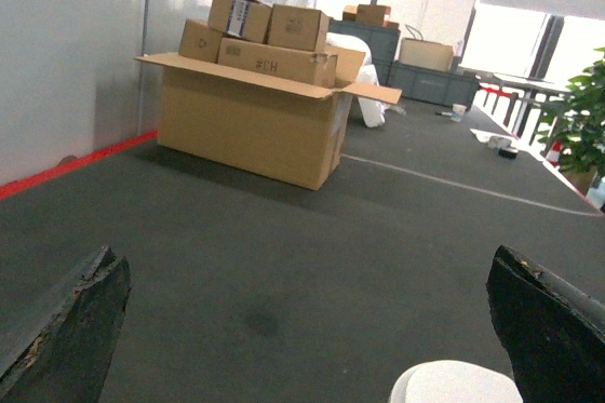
Actual length of the large brown cardboard carton at <298, 27>, please. [cm] Answer in a sentence.
The estimated length of the large brown cardboard carton at <298, 27> is 14.1 centimeters.
20 centimeters wide hole, the large brown cardboard carton at <298, 27> pass or not
Yes.
distance from camera to the large brown cardboard carton at <298, 27>, in cm? Answer in a sentence.
The large brown cardboard carton at <298, 27> appears at a camera distance of 105.1 centimeters.
